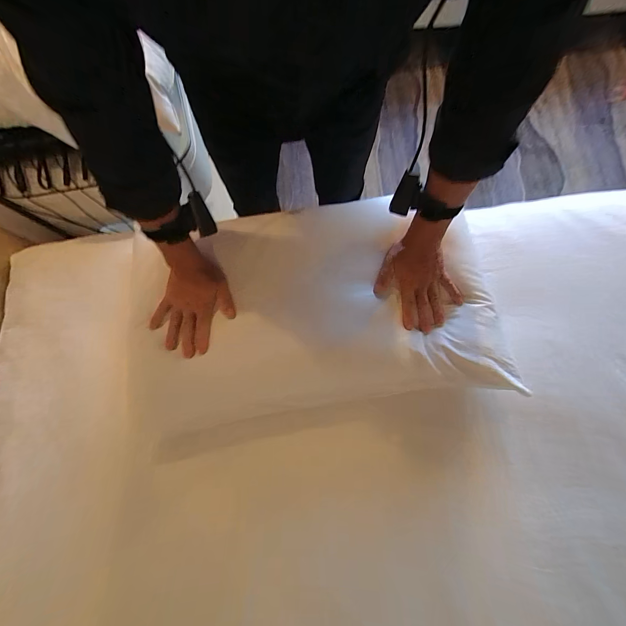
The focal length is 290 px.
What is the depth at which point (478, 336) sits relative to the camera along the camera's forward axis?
0.551 metres

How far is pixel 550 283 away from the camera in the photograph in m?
0.711

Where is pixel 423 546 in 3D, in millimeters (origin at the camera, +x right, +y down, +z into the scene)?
(222, 467, 599)

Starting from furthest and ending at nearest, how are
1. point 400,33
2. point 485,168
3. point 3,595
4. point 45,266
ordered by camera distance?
point 45,266
point 3,595
point 400,33
point 485,168

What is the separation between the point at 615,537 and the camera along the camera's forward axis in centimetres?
58.7

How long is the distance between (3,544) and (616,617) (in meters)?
1.193

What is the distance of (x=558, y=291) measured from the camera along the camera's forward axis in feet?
2.305

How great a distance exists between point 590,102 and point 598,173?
37.9cm

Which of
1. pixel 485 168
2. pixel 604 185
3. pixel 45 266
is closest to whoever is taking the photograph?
pixel 485 168

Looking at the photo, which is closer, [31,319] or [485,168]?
[485,168]

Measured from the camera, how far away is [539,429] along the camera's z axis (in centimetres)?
64.1

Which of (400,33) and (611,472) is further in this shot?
(611,472)

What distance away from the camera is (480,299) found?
55.5 cm

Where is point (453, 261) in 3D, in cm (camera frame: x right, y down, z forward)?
(27.3, -10.0, 56.7)

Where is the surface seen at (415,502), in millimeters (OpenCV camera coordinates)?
(214, 396, 624)

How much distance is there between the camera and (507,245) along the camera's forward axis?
757 mm

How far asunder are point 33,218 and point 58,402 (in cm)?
55.5

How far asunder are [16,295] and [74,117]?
62.3cm

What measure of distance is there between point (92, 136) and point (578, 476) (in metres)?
0.995

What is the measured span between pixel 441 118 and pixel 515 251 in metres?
0.483

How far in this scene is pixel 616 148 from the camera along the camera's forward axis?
1.336 metres

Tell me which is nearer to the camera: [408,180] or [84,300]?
[408,180]

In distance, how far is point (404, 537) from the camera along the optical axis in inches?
24.51
